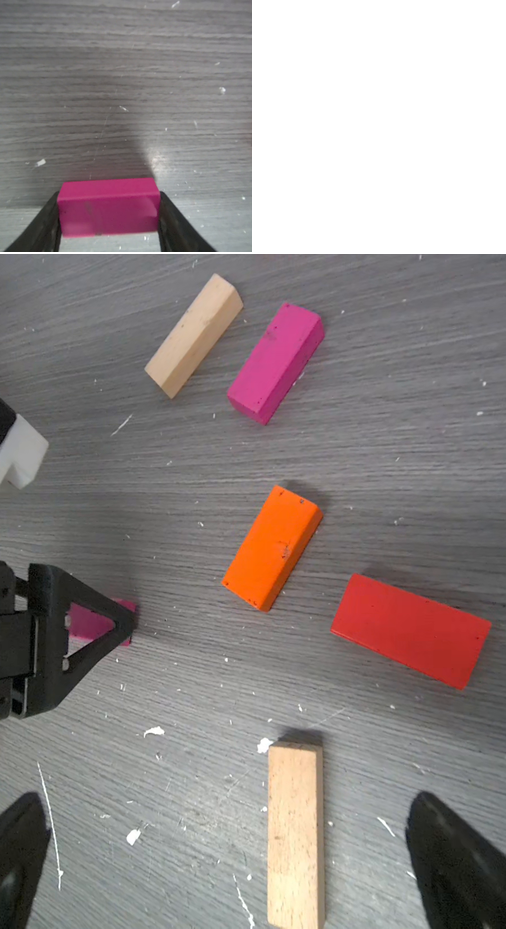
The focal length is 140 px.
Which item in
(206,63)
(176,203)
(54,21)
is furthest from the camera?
(176,203)

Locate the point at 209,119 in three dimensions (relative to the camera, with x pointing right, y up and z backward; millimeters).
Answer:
(51, 4, -96)

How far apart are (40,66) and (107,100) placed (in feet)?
0.13

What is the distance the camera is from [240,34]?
0.09 meters

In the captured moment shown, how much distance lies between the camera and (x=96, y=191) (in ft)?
0.27

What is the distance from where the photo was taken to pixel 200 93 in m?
0.09

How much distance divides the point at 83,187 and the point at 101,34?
0.08 meters

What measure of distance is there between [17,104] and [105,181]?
0.222 ft

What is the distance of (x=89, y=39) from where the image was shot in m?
0.07

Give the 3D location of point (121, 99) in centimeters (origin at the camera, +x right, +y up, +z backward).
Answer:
(-0.3, 1.4, -8.1)

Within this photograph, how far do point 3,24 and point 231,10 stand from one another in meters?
0.12

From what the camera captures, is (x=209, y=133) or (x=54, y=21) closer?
(x=54, y=21)

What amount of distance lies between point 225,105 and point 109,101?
7.1 centimetres

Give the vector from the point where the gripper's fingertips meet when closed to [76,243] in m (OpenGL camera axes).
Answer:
(-0.023, -0.034, -0.007)

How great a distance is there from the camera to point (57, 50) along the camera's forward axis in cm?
6.7

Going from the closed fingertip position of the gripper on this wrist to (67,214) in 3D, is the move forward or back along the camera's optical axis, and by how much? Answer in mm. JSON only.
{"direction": "back", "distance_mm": 19}

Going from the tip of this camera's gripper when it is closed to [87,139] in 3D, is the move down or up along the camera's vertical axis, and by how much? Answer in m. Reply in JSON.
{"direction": "up", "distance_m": 0.040}

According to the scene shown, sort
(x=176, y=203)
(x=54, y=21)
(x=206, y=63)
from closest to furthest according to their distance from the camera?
1. (x=54, y=21)
2. (x=206, y=63)
3. (x=176, y=203)

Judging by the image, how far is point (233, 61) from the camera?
8.8cm

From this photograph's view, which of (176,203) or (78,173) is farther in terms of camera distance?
(176,203)

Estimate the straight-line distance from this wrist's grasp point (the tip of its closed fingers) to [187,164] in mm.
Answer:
58

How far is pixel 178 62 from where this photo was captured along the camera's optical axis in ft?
0.27

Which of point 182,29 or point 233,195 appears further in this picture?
point 233,195

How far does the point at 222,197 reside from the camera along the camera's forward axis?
0.12 metres

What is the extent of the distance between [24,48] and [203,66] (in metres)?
0.10

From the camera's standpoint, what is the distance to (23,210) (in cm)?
8.8

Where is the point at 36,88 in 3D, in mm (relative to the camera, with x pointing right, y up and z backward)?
(-49, 19, -70)
